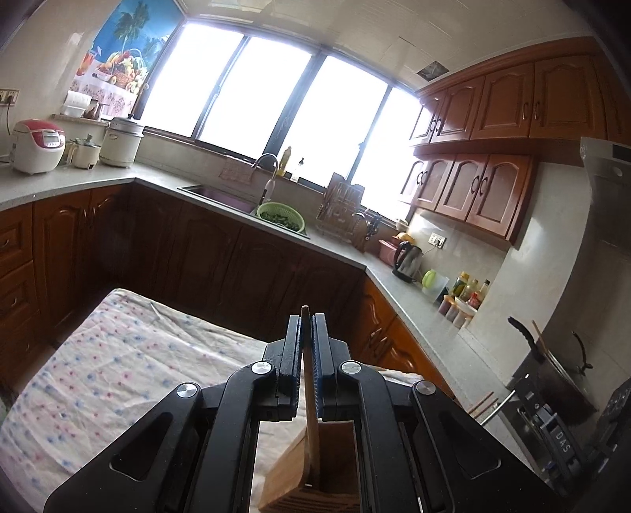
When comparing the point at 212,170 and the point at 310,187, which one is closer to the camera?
the point at 212,170

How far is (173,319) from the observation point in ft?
1.353

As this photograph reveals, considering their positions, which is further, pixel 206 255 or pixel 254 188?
pixel 254 188

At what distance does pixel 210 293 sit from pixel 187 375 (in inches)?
42.38

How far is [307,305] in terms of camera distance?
1388 millimetres

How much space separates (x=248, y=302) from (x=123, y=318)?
40.57 inches

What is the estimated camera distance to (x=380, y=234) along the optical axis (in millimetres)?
1782

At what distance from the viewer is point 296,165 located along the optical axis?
171.2 centimetres

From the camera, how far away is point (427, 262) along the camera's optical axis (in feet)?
5.306

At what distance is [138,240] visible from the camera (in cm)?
118.6

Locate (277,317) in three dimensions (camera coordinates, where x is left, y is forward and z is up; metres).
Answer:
(0.153, 1.408, -0.347)

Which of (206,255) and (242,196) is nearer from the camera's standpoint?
(206,255)

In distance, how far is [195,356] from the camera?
1.185ft

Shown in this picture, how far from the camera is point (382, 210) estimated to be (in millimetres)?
2004

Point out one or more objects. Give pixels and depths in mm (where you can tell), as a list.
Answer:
- wooden chopstick [312,430]
- green colander [281,216]: 1535 mm
- wooden utensil holder [288,470]
- kettle [408,261]: 1414 mm
- cloth-covered table [118,375]: 245 mm
- pot [565,377]

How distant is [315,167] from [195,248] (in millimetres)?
1145

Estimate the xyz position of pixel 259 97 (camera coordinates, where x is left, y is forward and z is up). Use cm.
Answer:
(36.2, 165.2, 131.5)

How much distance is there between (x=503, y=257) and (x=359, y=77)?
1.796 metres
